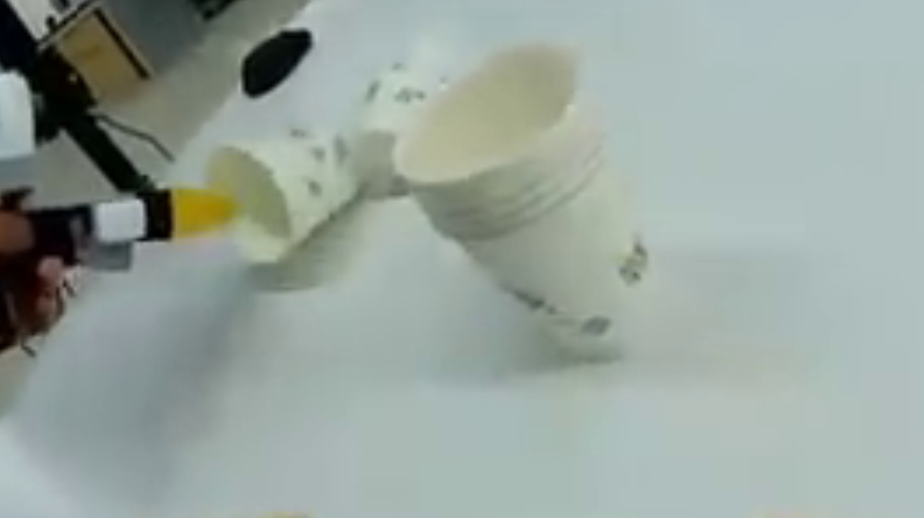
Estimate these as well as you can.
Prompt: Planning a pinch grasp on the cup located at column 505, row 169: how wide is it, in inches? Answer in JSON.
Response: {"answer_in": 2.2}

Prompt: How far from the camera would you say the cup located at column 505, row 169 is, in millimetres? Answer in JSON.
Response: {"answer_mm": 220}

